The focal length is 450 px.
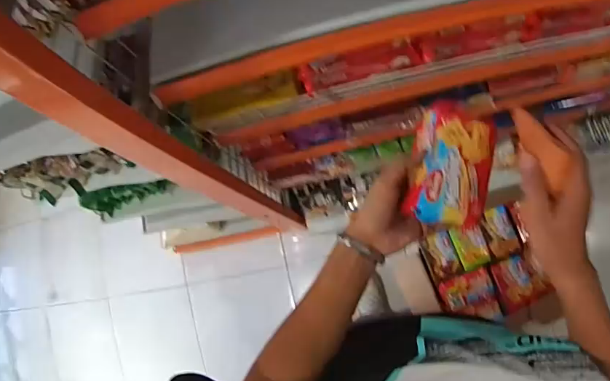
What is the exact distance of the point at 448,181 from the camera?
44.9 centimetres

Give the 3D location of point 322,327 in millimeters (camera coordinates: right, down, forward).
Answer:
(15, 151, 480)

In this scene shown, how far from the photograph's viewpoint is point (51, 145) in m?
0.685

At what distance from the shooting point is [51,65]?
1.551 ft

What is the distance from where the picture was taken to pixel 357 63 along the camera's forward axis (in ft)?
2.113

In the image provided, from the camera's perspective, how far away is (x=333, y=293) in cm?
49.3

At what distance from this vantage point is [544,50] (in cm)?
68.4

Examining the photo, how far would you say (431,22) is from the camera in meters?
0.580

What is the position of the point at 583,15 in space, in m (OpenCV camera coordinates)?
(0.447, -0.288, 0.587)

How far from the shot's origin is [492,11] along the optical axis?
564 mm

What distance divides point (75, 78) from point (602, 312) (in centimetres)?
65.3

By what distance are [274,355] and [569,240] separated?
1.086 feet

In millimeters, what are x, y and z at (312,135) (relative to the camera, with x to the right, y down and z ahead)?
(14, -112, 907)

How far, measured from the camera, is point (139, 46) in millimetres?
670
